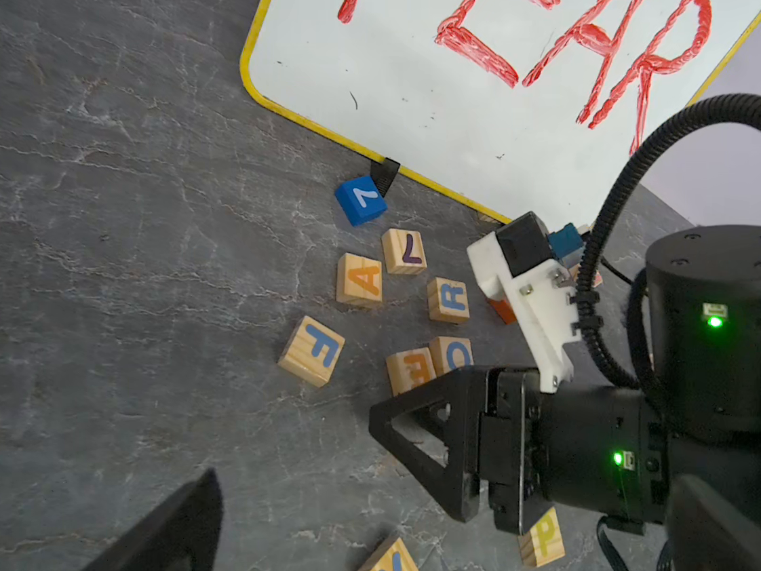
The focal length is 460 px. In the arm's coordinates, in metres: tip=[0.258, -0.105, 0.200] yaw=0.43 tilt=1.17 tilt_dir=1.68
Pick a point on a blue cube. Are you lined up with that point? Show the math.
Blue cube: pixel (361, 201)
Where the gripper would land, going straight down: (193, 550)
Offset right in the picture: about 0.060 m
Offset up in the picture: about 0.217 m
Picture right, in the arm's axes = (cos(yaw), sin(yaw)) = (cos(0.43), sin(0.43)) = (0.909, 0.417)
Picture up, in the arm's axes = (-sin(yaw), cos(yaw)) = (-0.417, 0.909)
Move = offset right * picture right + offset up * picture up = 0.060 * (0.909, 0.417) + 0.217 * (-0.417, 0.909) = (-0.036, 0.222) m
Goal = tip + move = (0.258, -0.105) + (-0.036, 0.222) = (0.222, 0.117) m
Distance to move = sqrt((-0.036)^2 + 0.222^2) = 0.225 m
Lined up (within 0.02 m)? 0.225 >= 0.02, so no
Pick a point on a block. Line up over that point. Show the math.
Block: pixel (359, 280)
Where the gripper would land, going straight down: (193, 550)
Offset right in the picture: about 0.065 m
Offset up in the picture: about 0.153 m
Picture right, in the arm's axes = (cos(yaw), sin(yaw)) = (cos(0.43), sin(0.43)) = (0.909, 0.417)
Picture up, in the arm's axes = (-sin(yaw), cos(yaw)) = (-0.417, 0.909)
Move = offset right * picture right + offset up * picture up = 0.065 * (0.909, 0.417) + 0.153 * (-0.417, 0.909) = (-0.005, 0.166) m
Goal = tip + move = (0.258, -0.105) + (-0.005, 0.166) = (0.253, 0.061) m
Distance to move = sqrt((-0.005)^2 + 0.166^2) = 0.166 m
Lined up before moving (within 0.02 m)? 0.166 >= 0.02, so no
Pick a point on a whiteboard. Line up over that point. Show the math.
Whiteboard: pixel (514, 57)
Where the gripper would land, going straight down: (193, 550)
Offset right in the picture: about 0.122 m
Offset up in the picture: about 0.306 m
Picture right, in the arm's axes = (cos(yaw), sin(yaw)) = (cos(0.43), sin(0.43)) = (0.909, 0.417)
Picture up, in the arm's axes = (-sin(yaw), cos(yaw)) = (-0.417, 0.909)
Move = offset right * picture right + offset up * picture up = 0.122 * (0.909, 0.417) + 0.306 * (-0.417, 0.909) = (-0.017, 0.329) m
Goal = tip + move = (0.258, -0.105) + (-0.017, 0.329) = (0.241, 0.224) m
Distance to move = sqrt((-0.017)^2 + 0.329^2) = 0.329 m
Lined up before moving (within 0.02 m)? 0.329 >= 0.02, so no
